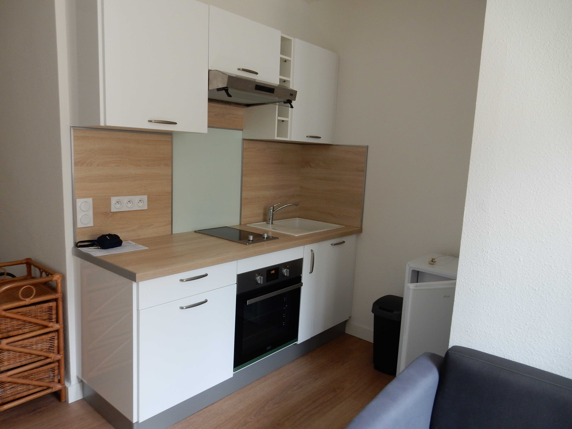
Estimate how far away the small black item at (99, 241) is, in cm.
228.3
